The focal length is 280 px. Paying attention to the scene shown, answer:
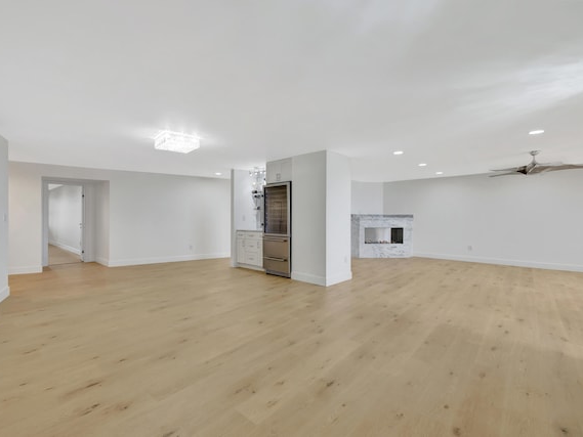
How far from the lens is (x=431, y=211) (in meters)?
8.77

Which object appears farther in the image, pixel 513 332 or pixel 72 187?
pixel 72 187

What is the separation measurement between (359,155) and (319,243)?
6.06 feet

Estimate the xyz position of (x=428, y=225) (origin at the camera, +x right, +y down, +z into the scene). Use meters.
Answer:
(4.26, 0.23, 8.80)

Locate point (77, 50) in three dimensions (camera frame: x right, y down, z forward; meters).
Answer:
(-1.48, -1.16, 1.86)

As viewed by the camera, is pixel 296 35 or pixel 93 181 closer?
pixel 296 35

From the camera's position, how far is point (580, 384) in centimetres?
215

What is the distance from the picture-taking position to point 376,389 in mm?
2006

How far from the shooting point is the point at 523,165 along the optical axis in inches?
250

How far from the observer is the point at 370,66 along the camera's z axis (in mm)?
2109

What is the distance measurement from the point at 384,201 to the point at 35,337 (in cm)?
941

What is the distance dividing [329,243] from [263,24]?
12.3ft

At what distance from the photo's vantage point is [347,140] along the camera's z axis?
14.0ft

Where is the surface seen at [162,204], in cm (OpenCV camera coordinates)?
(-359, -39, 757)

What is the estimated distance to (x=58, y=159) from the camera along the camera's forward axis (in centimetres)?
553

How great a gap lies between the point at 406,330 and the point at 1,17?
4.06 m

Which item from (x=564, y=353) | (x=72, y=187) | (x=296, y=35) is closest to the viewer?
(x=296, y=35)

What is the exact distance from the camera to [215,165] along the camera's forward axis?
6.25 metres

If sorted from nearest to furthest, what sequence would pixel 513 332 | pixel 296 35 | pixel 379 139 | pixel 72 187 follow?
pixel 296 35 < pixel 513 332 < pixel 379 139 < pixel 72 187

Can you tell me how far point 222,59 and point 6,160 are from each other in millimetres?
4380

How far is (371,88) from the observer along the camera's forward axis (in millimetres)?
2487

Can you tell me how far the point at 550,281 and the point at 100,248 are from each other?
10.2 m

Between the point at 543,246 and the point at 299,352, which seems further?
the point at 543,246
